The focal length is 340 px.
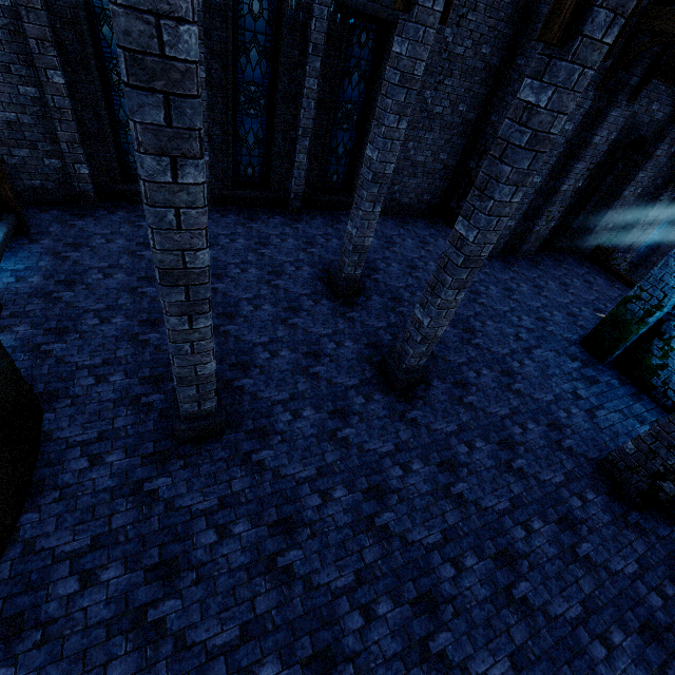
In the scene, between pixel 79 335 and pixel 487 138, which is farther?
pixel 487 138

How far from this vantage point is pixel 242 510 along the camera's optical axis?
4.77 meters

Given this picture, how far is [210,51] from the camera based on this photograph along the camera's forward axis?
830 cm

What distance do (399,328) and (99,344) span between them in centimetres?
637

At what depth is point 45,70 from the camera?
24.0 feet

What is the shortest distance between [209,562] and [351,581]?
1854mm

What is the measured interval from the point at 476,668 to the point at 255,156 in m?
12.4

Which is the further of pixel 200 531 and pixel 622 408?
pixel 622 408

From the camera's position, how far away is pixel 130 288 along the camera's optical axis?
7.44 metres

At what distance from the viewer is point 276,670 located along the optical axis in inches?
146

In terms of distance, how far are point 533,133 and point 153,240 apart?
4232mm

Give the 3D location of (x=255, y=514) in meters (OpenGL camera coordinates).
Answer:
(-1.16, -2.50, -4.78)

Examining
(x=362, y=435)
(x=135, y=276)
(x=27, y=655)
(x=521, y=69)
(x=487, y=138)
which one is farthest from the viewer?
(x=487, y=138)

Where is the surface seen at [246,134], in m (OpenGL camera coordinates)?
(-2.72, 6.06, -10.07)

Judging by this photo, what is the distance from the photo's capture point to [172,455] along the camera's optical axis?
511 cm

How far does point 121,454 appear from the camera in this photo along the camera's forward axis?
4.96 m

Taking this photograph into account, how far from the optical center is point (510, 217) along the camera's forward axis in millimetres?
11547

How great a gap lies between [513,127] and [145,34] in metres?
3.84

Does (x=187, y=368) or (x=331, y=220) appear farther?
(x=331, y=220)

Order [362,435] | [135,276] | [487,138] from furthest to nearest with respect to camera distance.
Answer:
[487,138] > [135,276] > [362,435]

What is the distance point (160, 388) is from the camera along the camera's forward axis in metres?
5.86

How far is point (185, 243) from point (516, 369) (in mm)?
7994

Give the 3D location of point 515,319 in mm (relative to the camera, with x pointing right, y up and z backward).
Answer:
(5274, 548, -10016)
